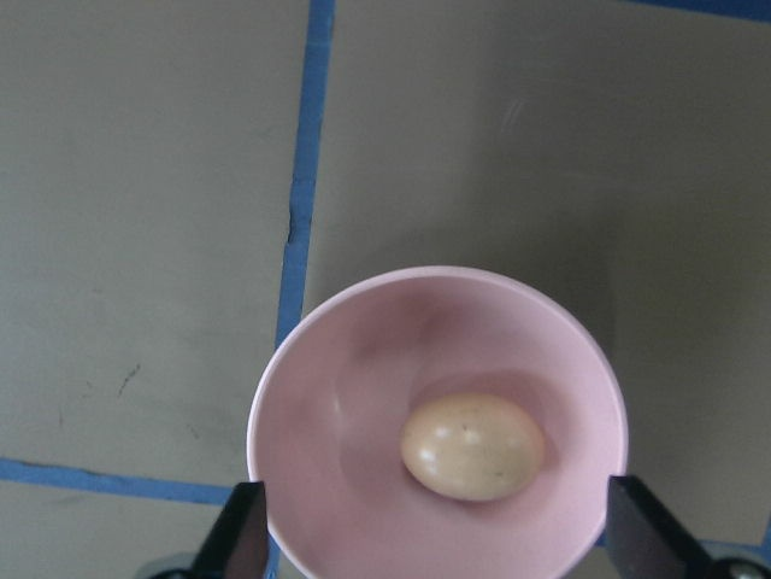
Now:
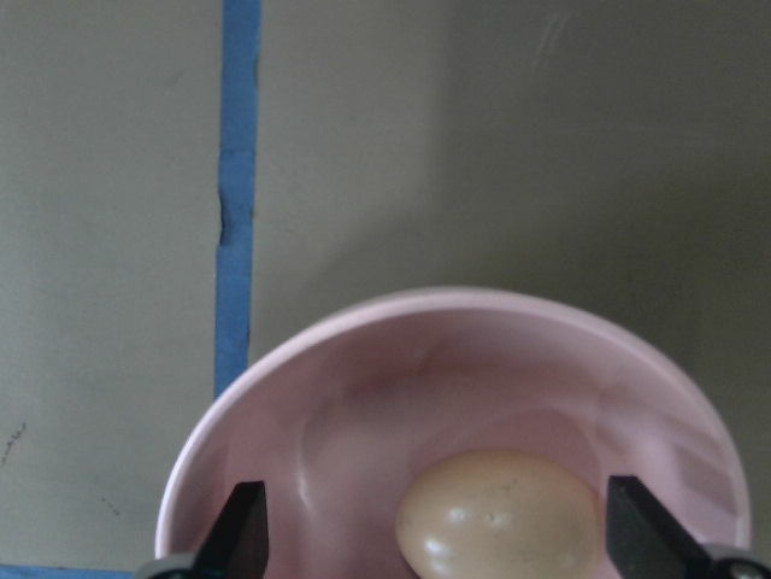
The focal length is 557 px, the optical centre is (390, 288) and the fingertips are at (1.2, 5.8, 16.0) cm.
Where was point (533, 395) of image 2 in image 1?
[499, 356]
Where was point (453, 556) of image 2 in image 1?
[439, 461]
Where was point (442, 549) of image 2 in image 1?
[431, 456]
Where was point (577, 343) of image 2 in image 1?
[525, 313]
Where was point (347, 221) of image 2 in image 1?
[374, 230]
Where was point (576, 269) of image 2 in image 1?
[531, 270]
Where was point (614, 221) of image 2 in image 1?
[556, 237]
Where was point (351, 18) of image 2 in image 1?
[383, 98]
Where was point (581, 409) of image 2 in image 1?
[530, 365]
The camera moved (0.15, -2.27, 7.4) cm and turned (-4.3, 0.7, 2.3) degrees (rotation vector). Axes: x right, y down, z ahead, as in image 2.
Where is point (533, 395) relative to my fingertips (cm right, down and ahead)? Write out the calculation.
Same point in image 1: (499, 356)
Lens distortion: small
Without the rotation = (499, 356) rotated by (4.3, -0.7, -2.3) degrees = (493, 310)
Parallax in y = 310 − 395 = -85 px
Pixels from centre = 310 − 288 = 22 px
Depth = (focal length × move down − pixels from centre × move ahead) ÷ parallax = (557 × (-2.27) − 22 × 7.4) ÷ (-85) = (-1264.39 − 162.8) ÷ (-85) = -1427.19 ÷ (-85) = 16.8 cm
Right of the camera = (x − centre x) × depth ÷ focal length = (533 − 390) × 16.8 ÷ 557 = 4.3 cm
Down from the camera = (y − centre y) × depth ÷ focal length = (395 − 288) × 16.8 ÷ 557 = 3.2 cm
From the fingertips = (right, down, depth) − fingertips = (4.3, 3.2, 16.8) − (1.2, 5.8, 16.0) = (3.1, -2.6, 0.8) cm
Between the fingers? no
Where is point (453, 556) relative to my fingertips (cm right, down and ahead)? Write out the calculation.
Same point in image 1: (439, 461)
Lens distortion: small
Without the rotation = (439, 461) rotated by (4.3, -0.7, -2.3) degrees = (437, 414)
Parallax in y = 414 − 556 = -142 px
Pixels from centre = 414 − 288 = 126 px
Depth = (focal length × move down − pixels from centre × move ahead) ÷ parallax = (557 × (-2.27) − 126 × 7.4) ÷ (-142) = (-1264.39 − 932.4) ÷ (-142) = -2196.79 ÷ (-142) = 15.5 cm
Right of the camera = (x − centre x) × depth ÷ focal length = (453 − 390) × 15.5 ÷ 557 = 1.8 cm
Down from the camera = (y − centre y) × depth ÷ focal length = (556 − 288) × 15.5 ÷ 557 = 7.5 cm
From the fingertips = (right, down, depth) − fingertips = (1.8, 7.5, 15.5) − (1.2, 5.8, 16.0) = (0.6, 1.7, -0.5) cm
Between the fingers? maybe
